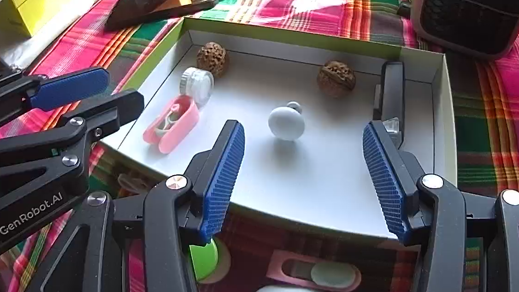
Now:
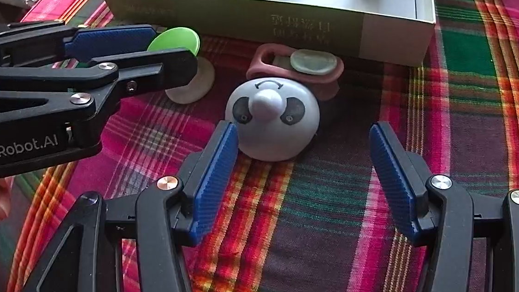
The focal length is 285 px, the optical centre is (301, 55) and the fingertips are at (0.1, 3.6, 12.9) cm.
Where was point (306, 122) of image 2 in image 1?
out of view
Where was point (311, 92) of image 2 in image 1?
out of view
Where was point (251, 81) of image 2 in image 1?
[273, 291]
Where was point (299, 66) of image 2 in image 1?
[320, 281]
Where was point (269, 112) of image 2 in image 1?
out of view
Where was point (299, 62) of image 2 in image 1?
[320, 278]
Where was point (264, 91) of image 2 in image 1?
out of view
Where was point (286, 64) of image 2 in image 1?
[306, 274]
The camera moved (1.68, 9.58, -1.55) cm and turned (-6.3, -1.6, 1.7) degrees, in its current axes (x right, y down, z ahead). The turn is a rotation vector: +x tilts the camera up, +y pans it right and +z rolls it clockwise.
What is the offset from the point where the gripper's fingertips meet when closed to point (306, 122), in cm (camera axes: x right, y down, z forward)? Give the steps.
Match in image 1: out of view, so can't triangulate
Estimated depth ≈ 12.5 cm
Right of the camera = (x - centre x) × depth / focal length = (306 - 301) × 12.5 / 285 = 0.2 cm
Down from the camera = (y - centre y) × depth / focal length = (122 - 55) × 12.5 / 285 = 2.9 cm
Offset = (right, down, depth) - fingertips = (0.2, 2.9, 12.5) - (0.1, 3.6, 12.9) = (0.1, -0.7, -0.4) cm
Between the fingers? yes
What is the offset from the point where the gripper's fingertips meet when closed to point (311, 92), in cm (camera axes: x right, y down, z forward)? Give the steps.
Match in image 1: out of view, so can't triangulate
Estimated depth ≈ 13.6 cm
Right of the camera = (x - centre x) × depth / focal length = (311 - 301) × 13.6 / 285 = 0.5 cm
Down from the camera = (y - centre y) × depth / focal length = (92 - 55) × 13.6 / 285 = 1.8 cm
Offset = (right, down, depth) - fingertips = (0.5, 1.8, 13.6) - (0.1, 3.6, 12.9) = (0.4, -1.8, 0.7) cm
Between the fingers? maybe
